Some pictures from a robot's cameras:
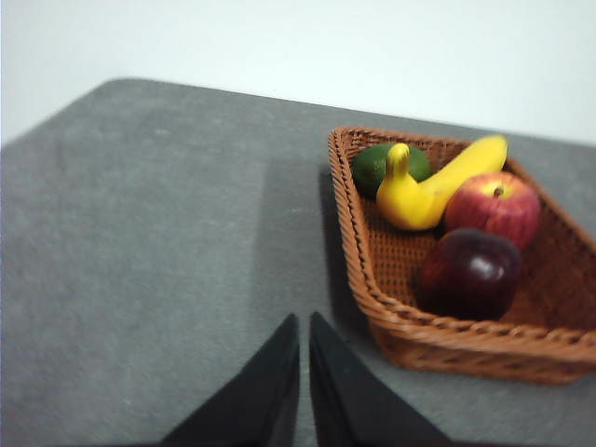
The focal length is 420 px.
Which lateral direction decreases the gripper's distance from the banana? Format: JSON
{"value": "right"}

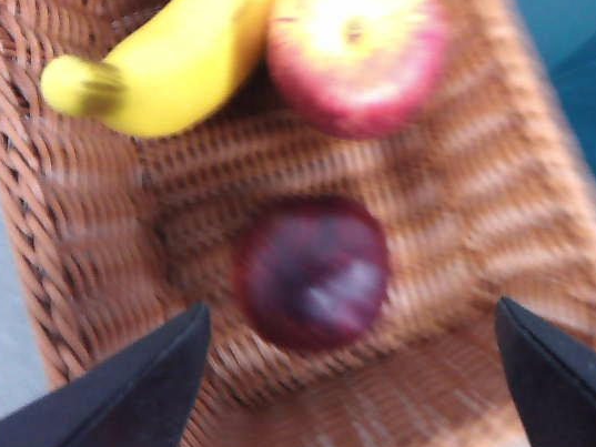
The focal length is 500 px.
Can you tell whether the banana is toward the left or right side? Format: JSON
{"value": "left"}

